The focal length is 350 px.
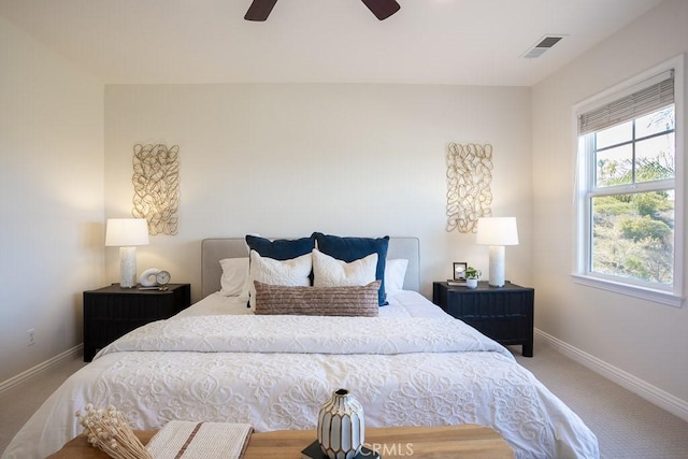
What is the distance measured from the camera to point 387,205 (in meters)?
3.62

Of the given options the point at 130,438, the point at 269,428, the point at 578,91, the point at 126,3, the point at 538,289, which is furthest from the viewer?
the point at 538,289

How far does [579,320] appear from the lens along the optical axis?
3.08m

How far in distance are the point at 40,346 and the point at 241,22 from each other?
3076 mm

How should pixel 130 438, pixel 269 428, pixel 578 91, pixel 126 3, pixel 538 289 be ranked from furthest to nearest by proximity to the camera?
pixel 538 289 > pixel 578 91 > pixel 126 3 > pixel 269 428 > pixel 130 438

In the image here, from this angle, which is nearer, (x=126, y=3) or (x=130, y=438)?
(x=130, y=438)

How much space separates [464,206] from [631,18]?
6.22 feet

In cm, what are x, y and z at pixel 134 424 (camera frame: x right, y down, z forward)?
(-83, 77, 138)

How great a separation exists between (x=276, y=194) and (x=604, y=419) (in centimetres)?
313

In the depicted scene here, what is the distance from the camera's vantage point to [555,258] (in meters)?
3.41

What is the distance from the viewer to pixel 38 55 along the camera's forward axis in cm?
285

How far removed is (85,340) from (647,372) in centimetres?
448

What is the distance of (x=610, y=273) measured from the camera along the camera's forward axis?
9.51 ft

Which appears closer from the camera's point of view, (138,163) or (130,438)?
(130,438)

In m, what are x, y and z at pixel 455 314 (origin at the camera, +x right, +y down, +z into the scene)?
(1.01, 0.77, 3.15)

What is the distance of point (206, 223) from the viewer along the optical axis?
11.7ft

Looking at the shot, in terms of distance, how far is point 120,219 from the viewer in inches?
125

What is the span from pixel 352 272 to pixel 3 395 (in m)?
2.65

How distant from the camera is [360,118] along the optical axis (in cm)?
361

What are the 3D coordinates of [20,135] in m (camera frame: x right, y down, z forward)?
(-2.52, -0.73, 2.72)

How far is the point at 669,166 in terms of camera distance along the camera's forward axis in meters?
2.39

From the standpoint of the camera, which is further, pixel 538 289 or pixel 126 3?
pixel 538 289

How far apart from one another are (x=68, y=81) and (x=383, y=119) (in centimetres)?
295
